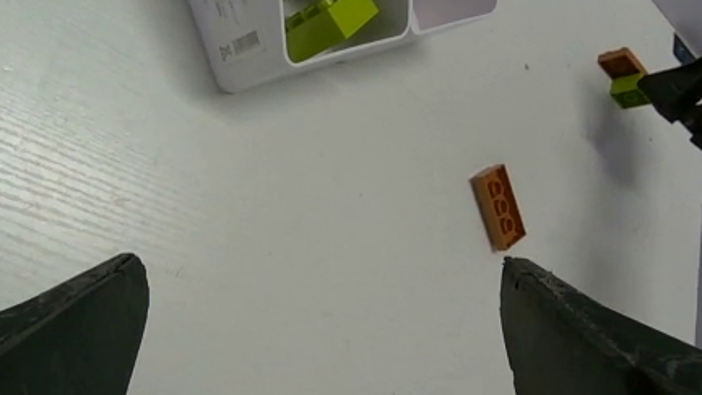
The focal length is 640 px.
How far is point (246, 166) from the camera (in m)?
0.378
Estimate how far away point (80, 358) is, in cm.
11.3
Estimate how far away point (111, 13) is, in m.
0.334
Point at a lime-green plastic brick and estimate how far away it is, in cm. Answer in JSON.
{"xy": [332, 21], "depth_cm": 34.3}
